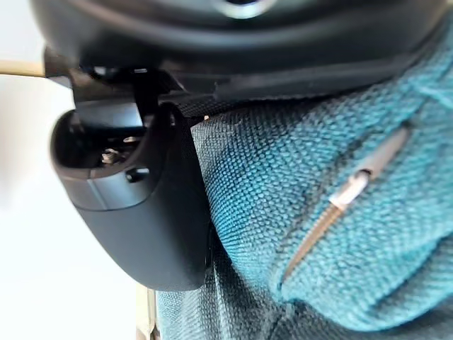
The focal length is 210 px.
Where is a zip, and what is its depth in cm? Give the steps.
Location: (370, 168)
Edge pixels: (297, 250), (406, 127)
Size in the image = √((406 − 297)² + (250 − 127)²) = 164 px
True size ≈ 3.9 cm
Depth = focal length × true size ÷ size in the image = 210 × 3.9 ÷ 164 = 5.0 cm
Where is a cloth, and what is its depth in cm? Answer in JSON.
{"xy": [375, 280], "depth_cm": 5.3}
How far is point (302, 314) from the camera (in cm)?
6.4
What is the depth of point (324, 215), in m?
0.054
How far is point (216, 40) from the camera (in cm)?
4.5
